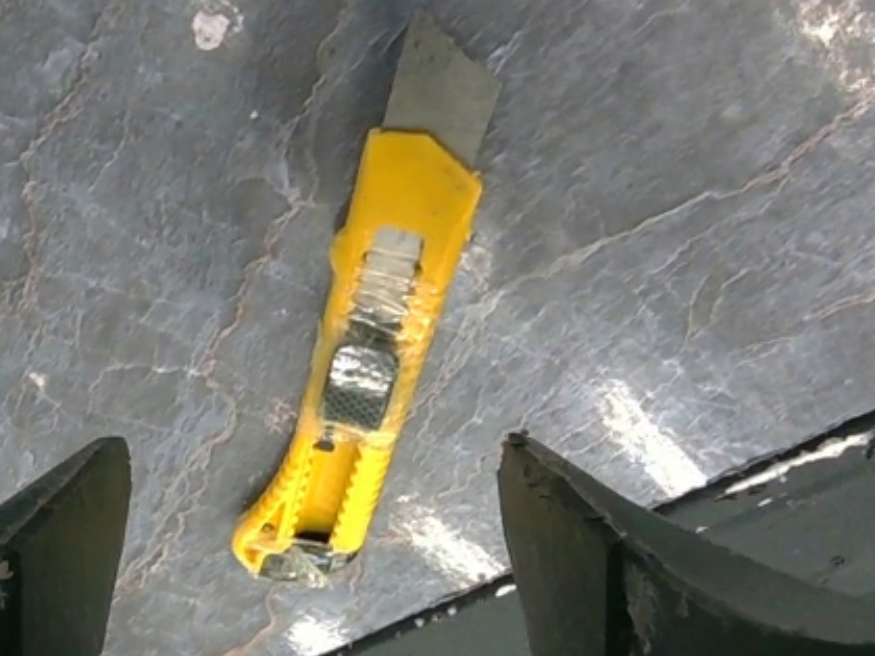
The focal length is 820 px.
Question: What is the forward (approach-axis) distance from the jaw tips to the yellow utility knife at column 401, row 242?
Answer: around 3.5 cm

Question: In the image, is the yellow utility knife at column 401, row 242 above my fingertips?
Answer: yes

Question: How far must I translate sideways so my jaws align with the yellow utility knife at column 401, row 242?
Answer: right by 1.7 cm

